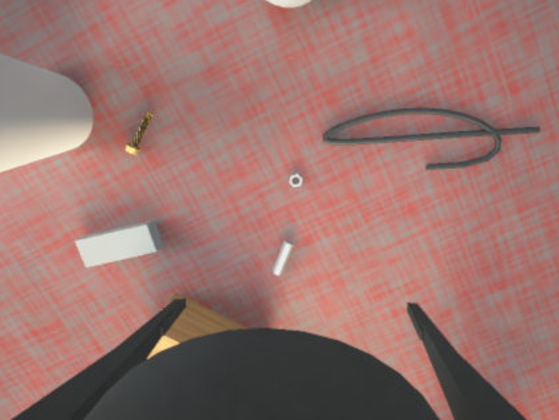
the block located at x=119, y=244 z-depth - 300 mm.
the bolt located at x=138, y=135 z-depth - 279 mm.
the spot at x=433, y=388 z-depth - 310 mm.
the spot at x=297, y=321 z-depth - 311 mm.
the spot at x=440, y=244 z-depth - 271 mm.
the spot at x=530, y=175 z-depth - 245 mm.
